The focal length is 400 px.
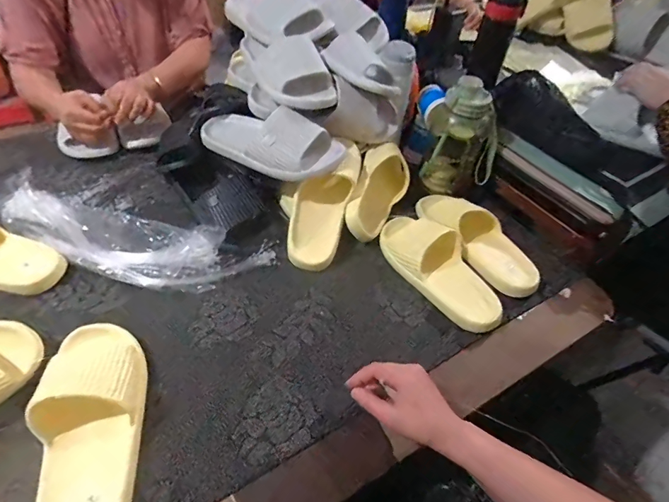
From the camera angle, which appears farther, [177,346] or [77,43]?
[77,43]

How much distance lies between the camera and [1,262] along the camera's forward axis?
23.99 inches

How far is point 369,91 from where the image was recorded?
704 mm

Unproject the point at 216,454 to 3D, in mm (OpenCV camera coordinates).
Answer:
(-133, 230, 459)

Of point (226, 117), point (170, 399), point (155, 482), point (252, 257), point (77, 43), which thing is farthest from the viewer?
point (77, 43)

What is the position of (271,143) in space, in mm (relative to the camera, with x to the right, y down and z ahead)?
(-100, -171, 641)

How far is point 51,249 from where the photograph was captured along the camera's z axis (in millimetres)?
632

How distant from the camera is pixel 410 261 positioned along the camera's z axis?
65.0 cm

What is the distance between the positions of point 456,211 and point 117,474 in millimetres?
590

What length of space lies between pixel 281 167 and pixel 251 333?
0.263m

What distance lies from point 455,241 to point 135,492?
20.94 inches

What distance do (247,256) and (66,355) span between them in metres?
0.277

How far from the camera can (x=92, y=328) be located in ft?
1.734

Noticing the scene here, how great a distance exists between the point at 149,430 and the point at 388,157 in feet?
1.825

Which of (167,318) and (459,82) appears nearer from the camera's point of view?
(167,318)

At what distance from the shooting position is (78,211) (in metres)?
0.703

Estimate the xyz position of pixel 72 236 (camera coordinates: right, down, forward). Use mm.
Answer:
(-427, -24, 660)

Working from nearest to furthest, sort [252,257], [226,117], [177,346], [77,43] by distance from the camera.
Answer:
1. [177,346]
2. [252,257]
3. [226,117]
4. [77,43]

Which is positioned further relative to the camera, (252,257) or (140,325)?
(252,257)

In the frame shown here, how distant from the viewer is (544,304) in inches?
24.74

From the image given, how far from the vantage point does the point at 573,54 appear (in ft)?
3.539

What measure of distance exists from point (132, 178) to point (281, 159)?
1.109 feet

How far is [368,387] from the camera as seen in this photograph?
1.581 ft
